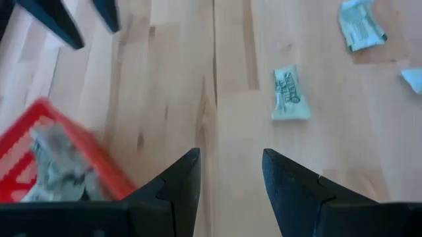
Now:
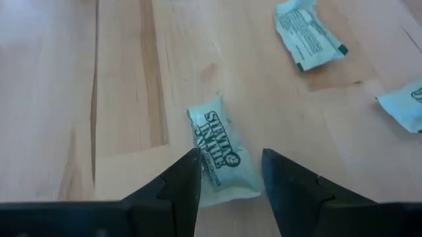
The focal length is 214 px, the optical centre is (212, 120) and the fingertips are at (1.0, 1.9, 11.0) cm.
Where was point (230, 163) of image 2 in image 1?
[294, 101]
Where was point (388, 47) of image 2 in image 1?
out of view
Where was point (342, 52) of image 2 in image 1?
[383, 39]
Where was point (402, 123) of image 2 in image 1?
[415, 89]
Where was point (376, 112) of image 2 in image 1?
[400, 81]
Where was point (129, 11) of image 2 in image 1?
[234, 4]
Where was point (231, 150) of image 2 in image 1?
[296, 95]
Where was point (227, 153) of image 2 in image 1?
[293, 96]
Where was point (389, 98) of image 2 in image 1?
[409, 71]
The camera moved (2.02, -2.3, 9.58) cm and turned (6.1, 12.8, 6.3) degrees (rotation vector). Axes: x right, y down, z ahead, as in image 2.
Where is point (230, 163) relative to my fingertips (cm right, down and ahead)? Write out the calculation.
In image 1: (294, 101)
Lens distortion: small
With the camera's turn undone = (294, 101) rotated by (-6.1, -12.8, -6.3) degrees = (241, 118)
Disparity in y = 118 − 163 = -45 px
Pixels from centre = 118 − 120 = -2 px
Depth = (focal length × move down − pixels from centre × move ahead) / disparity = (214 × (-2.3) − (-2) × 9.58) / (-45) = (-492.2 − (-19.16)) / (-45) = -473.04 / (-45) = 10.5 cm
Right of the camera = (x − centre x) × depth / focal length = (230 − 212) × 10.5 / 214 = 0.9 cm
Down from the camera = (y − centre y) × depth / focal length = (163 − 120) × 10.5 / 214 = 2.1 cm
Offset = (right, down, depth) − fingertips = (0.9, 2.1, 10.5) − (1.0, 1.9, 11.0) = (-0.1, 0.2, -0.5) cm
Between the fingers? yes
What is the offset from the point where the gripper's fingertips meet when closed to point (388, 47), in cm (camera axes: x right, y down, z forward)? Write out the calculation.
In image 1: out of view, so can't triangulate
Depth ≈ 13.6 cm
Right of the camera = (x − centre x) × depth / focal length = (388 − 212) × 13.6 / 214 = 11.2 cm
Down from the camera = (y − centre y) × depth / focal length = (47 − 120) × 13.6 / 214 = -4.6 cm
Offset = (right, down, depth) − fingertips = (11.2, -4.6, 13.6) − (1.0, 1.9, 11.0) = (10.2, -6.5, 2.6) cm
Between the fingers? no
